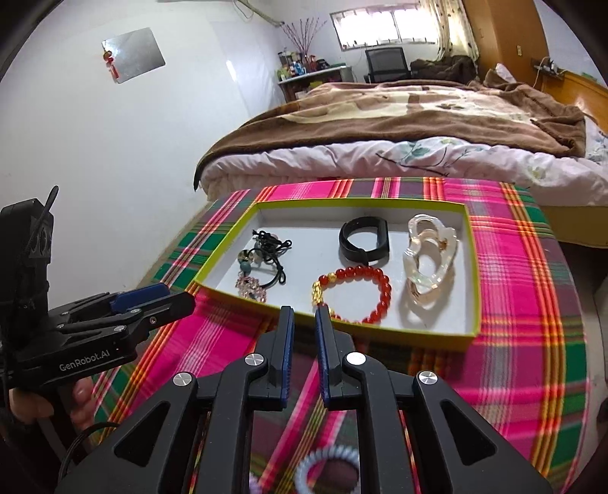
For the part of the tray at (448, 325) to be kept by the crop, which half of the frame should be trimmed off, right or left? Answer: left
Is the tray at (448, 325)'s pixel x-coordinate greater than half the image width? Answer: yes
